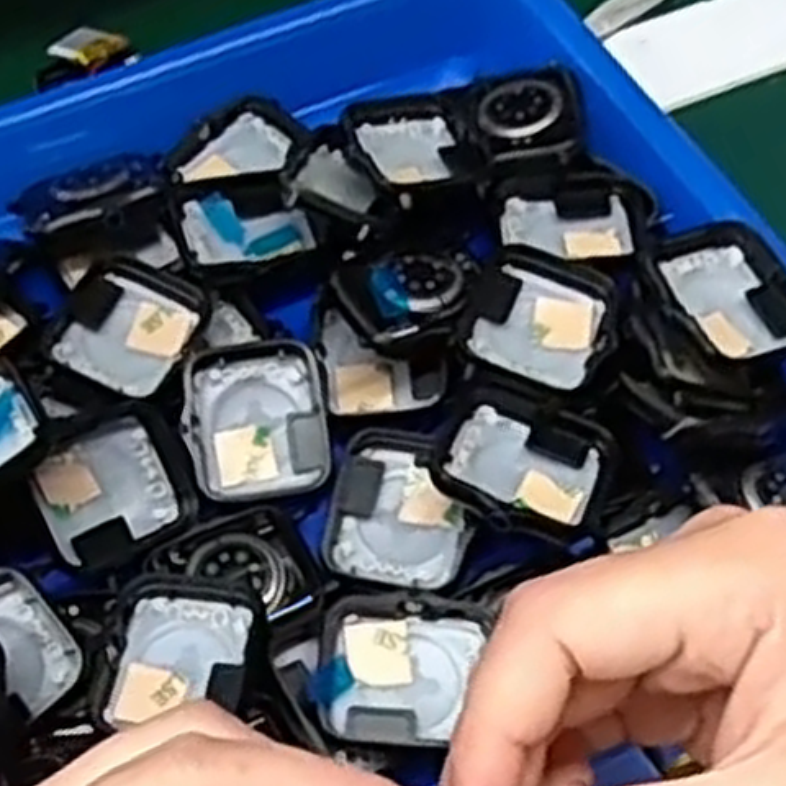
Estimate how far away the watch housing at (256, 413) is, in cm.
33.0
